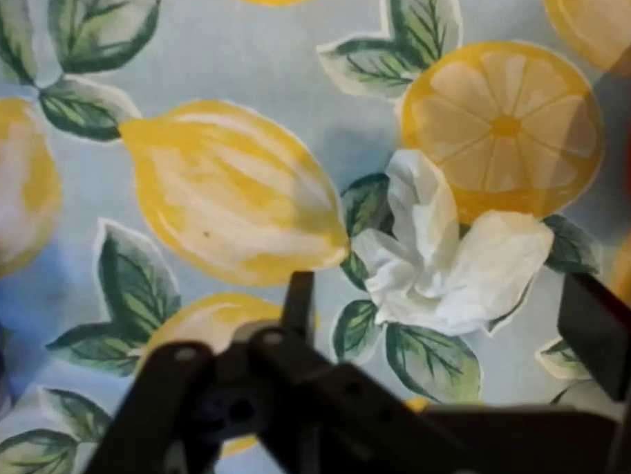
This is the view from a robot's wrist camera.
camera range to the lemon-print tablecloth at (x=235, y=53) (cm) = 19.1
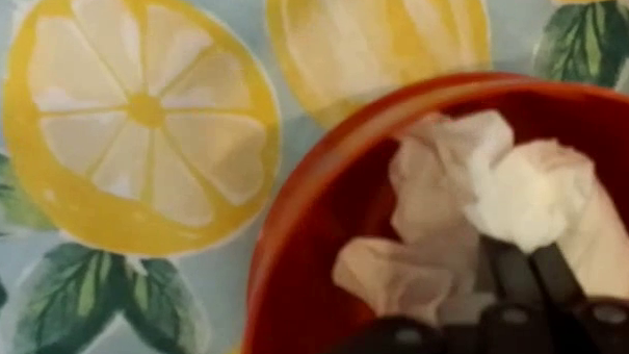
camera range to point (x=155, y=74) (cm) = 21.9
